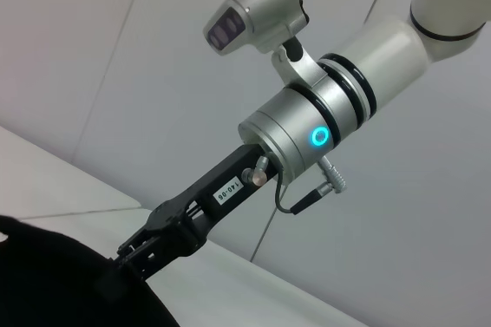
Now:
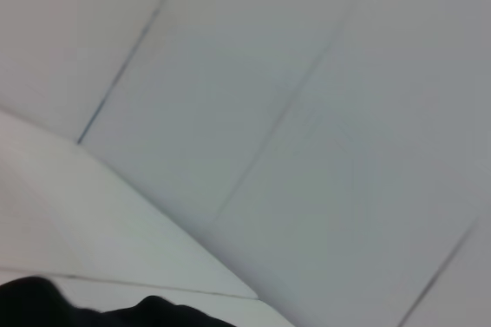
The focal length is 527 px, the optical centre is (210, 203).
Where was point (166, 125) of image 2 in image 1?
[5, 39]
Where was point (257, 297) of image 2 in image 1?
[140, 206]
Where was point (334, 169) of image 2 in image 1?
[193, 59]
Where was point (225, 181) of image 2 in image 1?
[85, 92]
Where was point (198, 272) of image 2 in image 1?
[70, 194]
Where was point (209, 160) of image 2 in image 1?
[62, 72]
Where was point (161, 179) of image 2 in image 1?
[14, 102]
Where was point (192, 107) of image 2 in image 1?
[28, 13]
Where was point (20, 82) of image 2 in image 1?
out of view
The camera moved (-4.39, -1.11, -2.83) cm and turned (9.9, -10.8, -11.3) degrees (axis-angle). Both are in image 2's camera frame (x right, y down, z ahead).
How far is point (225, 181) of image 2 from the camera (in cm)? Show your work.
Match in image 1: (85, 92)
Lens distortion: small
Without the rotation = (85, 92) rotated by (-9.9, 10.8, 11.3) degrees = (202, 174)
Shift in x = 202 - 225 = -23 px
Pixels from centre = 202 - 210 = -8 px
Depth = (focal length * move right - pixels from centre * move ahead) / shift = (527 * (-4.39) - (-8) * (-2.83)) / (-23) = (-2313.53 - 22.64) / (-23) = -2336.17 / (-23) = 101.6 cm
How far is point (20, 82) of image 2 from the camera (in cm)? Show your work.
Match in image 1: out of view, so can't triangulate
Estimated depth: about 102.3 cm
